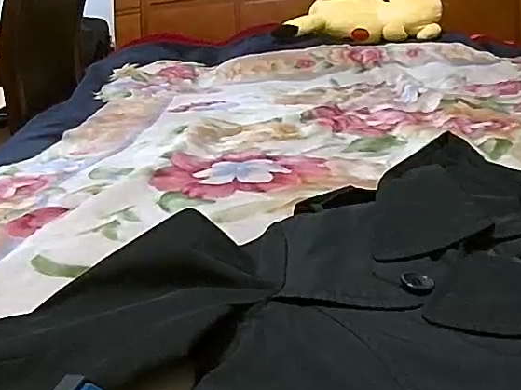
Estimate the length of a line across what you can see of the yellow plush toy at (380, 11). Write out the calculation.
True span ≈ 39.6 cm
Edges: (306, 11), (444, 11)
Apparent span = 444 - 306 = 138 px
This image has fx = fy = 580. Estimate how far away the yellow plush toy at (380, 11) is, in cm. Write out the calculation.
Distance from the camera = focal length * true span / apparent span = 580 * 39.6 / 138 = 166.4 cm
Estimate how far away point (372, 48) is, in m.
1.49
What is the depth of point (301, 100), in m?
1.06
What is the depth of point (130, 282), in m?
0.34
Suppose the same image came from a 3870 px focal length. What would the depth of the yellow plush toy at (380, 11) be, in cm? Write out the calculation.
Distance from the camera = focal length * true span / apparent span = 3870 * 39.6 / 138 = 1110.5 cm
